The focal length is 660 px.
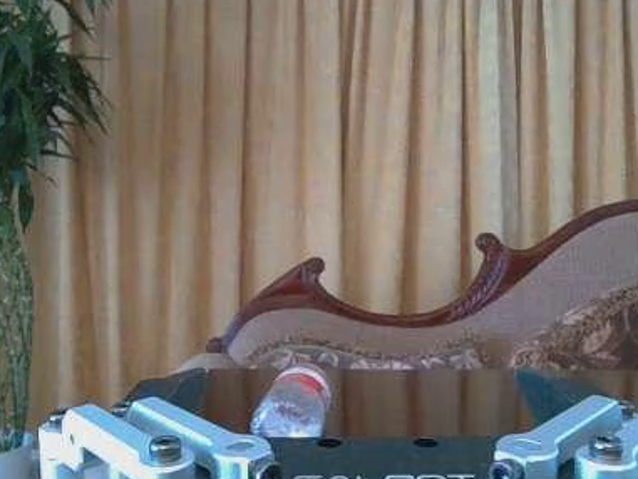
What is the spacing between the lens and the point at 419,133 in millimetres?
2644

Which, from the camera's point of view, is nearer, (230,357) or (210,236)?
(230,357)

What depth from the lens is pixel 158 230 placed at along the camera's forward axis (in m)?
2.67

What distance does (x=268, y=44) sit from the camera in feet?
8.67

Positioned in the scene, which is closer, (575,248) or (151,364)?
(575,248)

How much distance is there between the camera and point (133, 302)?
105.06 inches

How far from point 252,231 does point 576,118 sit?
139.4 cm

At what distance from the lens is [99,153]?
8.729ft

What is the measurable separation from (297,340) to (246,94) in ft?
3.81

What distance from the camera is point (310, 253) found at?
8.705 feet

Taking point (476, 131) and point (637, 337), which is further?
point (476, 131)

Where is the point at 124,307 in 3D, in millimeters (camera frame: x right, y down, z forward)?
(-774, 271, 2651)

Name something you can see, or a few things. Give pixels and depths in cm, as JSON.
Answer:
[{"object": "bottle", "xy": [295, 401], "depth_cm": 60.6}]

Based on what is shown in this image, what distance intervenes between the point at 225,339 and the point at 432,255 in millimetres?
954

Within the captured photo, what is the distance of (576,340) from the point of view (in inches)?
72.09

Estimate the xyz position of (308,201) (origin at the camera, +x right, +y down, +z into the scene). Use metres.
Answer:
(-0.038, -0.151, 2.653)

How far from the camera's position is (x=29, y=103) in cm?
192.9

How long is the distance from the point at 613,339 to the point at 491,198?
2.926ft
